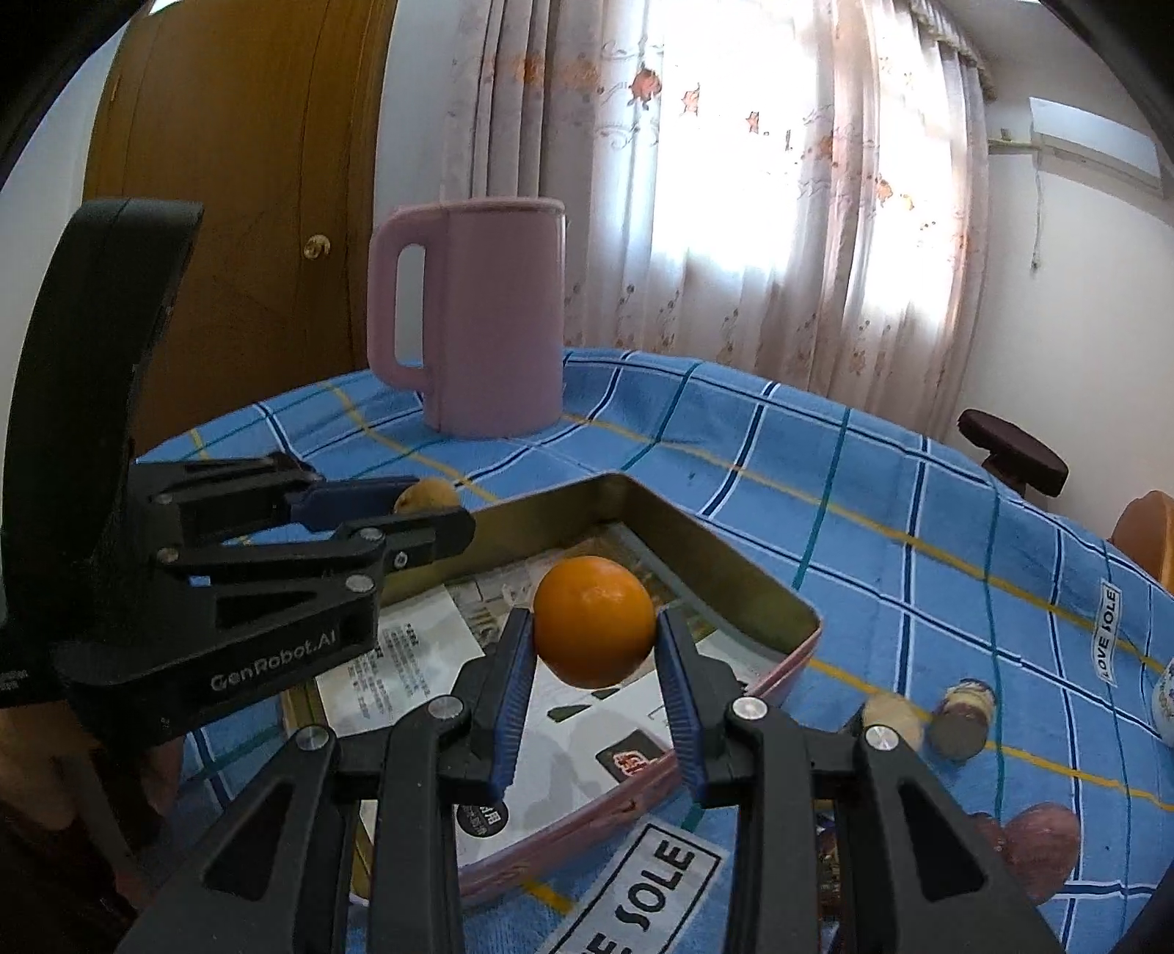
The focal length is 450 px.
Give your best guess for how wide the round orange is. 3.2 centimeters
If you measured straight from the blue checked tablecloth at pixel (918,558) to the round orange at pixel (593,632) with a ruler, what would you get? 29.3 centimeters
